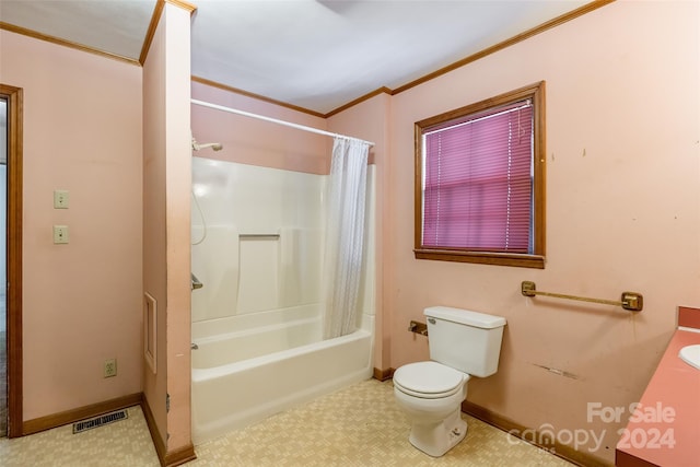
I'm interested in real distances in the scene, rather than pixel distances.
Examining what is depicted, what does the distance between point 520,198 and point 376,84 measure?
1.37m

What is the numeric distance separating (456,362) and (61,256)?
2.42m

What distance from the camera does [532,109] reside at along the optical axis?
1883mm

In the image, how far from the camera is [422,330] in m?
2.42

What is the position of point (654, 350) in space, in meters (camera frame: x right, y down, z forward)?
(1.34, 0.52, 1.49)

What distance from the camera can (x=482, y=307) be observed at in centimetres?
209

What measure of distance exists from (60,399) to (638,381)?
10.1ft

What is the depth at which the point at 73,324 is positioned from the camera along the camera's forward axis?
2031 millimetres

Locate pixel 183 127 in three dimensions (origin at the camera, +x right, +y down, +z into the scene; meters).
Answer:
(-0.82, -0.52, 1.65)

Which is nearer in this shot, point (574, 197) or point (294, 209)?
point (574, 197)

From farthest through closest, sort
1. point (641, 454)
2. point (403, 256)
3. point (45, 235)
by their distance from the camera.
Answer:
1. point (403, 256)
2. point (45, 235)
3. point (641, 454)

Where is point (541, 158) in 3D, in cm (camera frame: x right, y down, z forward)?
(104, -41, 183)

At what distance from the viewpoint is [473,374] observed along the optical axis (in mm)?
1922

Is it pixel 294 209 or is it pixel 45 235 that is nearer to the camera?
pixel 45 235

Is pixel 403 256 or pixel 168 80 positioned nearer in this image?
pixel 168 80

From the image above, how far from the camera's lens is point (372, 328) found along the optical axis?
2656mm

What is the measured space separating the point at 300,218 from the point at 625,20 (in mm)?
2376

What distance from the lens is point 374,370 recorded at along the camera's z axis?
2.66m

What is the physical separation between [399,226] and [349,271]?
524 millimetres

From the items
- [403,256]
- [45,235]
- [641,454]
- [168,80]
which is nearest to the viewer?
[641,454]

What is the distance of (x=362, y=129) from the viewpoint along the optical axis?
282 centimetres

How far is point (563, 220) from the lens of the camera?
5.78 ft

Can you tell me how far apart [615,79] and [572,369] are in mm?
1434
